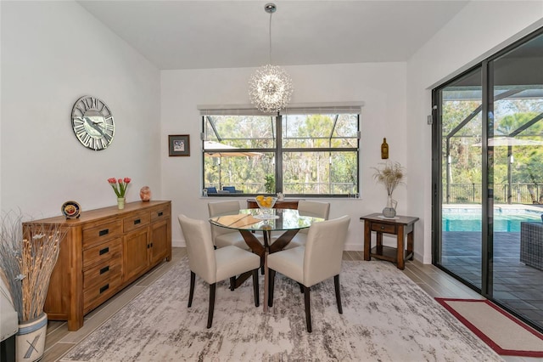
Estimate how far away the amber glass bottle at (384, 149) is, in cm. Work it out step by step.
Edge pixels: (384, 137), (384, 159)
Actual size ≈ 35.5 cm
Apparent size = 159 − 137 = 22 px
Focal length ≈ 250 px
Depth = focal length × actual size ÷ apparent size = 250 × 35.5 ÷ 22 = 403.4 cm
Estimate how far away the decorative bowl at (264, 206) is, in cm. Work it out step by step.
Edge pixels: (255, 200), (277, 200)
Actual size ≈ 23.7 cm
Apparent size = 277 − 255 = 22 px
Depth = focal length × actual size ÷ apparent size = 250 × 23.7 ÷ 22 = 269.3 cm
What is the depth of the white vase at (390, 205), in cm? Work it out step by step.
Edge pixels: (391, 195), (388, 218)
Actual size ≈ 32.6 cm
Apparent size = √((391 − 388)² + (218 − 195)²) = 23 px
Depth = focal length × actual size ÷ apparent size = 250 × 32.6 ÷ 23 = 354.3 cm
